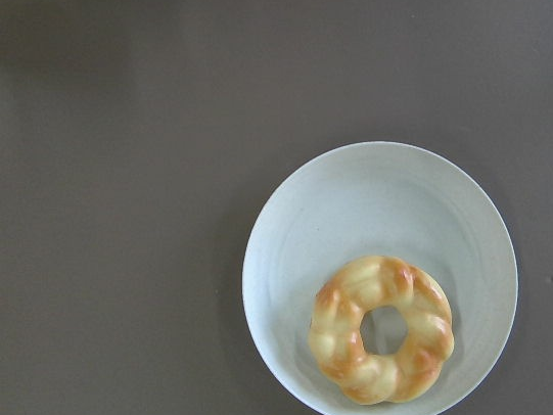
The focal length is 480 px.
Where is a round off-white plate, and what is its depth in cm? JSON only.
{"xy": [358, 201], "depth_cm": 37.1}
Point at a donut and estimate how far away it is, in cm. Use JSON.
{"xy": [380, 331], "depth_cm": 35.7}
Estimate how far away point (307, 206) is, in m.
0.367
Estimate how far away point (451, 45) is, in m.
0.395
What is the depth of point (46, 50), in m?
0.367
